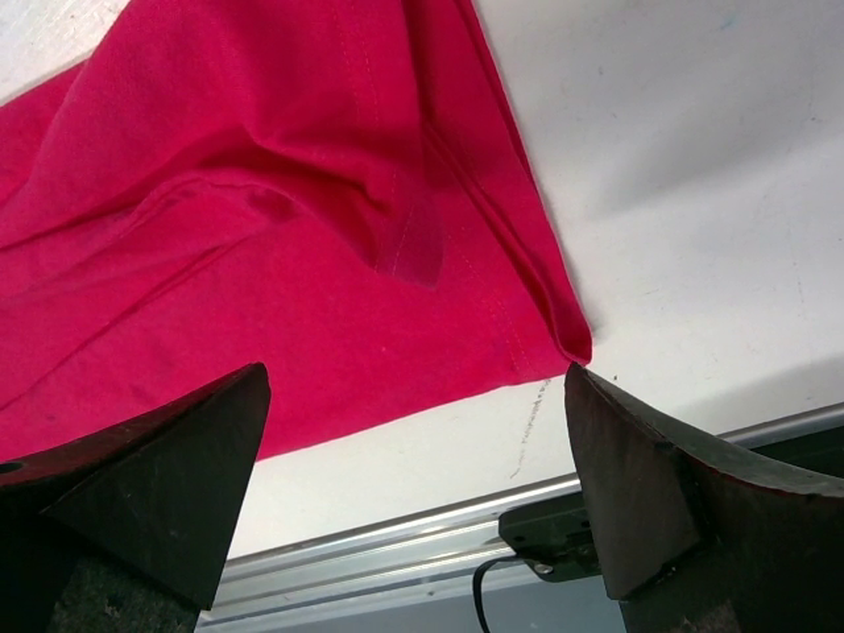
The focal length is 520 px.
Input: gap between jaw tips and the red cloth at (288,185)? Use m. Leave out the unit.
Output: 0.079
